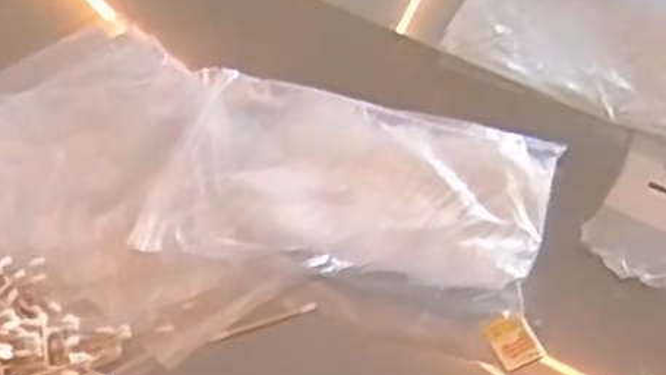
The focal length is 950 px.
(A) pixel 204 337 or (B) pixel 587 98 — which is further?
(B) pixel 587 98

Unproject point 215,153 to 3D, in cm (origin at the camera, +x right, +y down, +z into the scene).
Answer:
(-8.6, -2.5, 73.9)

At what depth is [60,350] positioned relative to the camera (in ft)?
2.04

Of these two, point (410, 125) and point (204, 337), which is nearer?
point (204, 337)

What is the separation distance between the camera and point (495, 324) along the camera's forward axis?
641 mm

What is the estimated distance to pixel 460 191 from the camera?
679mm

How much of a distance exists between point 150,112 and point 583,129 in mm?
342

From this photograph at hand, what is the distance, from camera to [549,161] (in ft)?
2.33

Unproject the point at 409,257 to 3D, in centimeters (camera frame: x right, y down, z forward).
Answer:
(5.3, 4.8, 64.9)

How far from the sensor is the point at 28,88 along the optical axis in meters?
0.81

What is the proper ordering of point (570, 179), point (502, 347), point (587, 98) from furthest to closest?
1. point (587, 98)
2. point (570, 179)
3. point (502, 347)

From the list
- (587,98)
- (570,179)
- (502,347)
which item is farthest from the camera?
(587,98)

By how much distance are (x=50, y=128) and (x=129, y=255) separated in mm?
159

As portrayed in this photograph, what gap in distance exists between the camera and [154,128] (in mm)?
767

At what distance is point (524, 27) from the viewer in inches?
33.53

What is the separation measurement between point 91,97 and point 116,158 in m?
0.08

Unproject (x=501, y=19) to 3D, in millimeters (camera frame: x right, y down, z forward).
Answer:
(153, -151, 859)

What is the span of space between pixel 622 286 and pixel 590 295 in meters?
0.03

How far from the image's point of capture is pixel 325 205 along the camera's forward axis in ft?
2.20

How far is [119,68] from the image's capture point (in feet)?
2.70

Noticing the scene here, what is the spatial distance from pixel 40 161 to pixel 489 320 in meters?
0.36

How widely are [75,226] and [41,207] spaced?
0.108 ft
